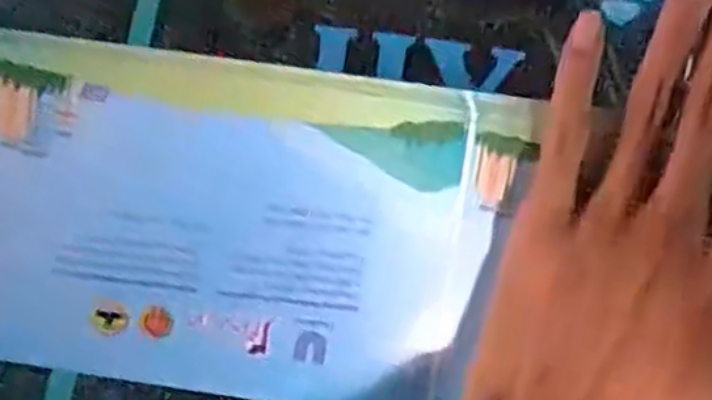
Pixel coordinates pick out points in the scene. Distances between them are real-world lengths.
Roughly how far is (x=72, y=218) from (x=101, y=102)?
0.037m

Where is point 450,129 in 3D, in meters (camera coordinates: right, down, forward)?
(0.031, -0.023, 0.281)

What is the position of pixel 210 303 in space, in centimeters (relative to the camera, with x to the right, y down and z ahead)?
(-4.8, 3.4, 27.9)

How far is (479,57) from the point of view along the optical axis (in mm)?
343

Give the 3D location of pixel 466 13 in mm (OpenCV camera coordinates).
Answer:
(45, -75, 349)

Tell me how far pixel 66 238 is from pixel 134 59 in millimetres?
60

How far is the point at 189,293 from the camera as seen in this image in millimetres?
279

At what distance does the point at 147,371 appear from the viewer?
0.925 feet

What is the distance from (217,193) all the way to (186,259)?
0.024m

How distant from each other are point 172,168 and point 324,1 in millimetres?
111

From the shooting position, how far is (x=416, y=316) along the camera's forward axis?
286 mm

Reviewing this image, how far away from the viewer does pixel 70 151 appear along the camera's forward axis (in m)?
0.266

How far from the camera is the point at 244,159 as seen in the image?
27.7cm

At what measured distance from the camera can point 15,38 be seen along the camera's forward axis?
0.258m

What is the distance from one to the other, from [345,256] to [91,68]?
98 millimetres

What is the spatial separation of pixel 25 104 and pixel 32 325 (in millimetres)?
71

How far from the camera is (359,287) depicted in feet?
0.927

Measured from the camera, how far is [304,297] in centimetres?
28.2
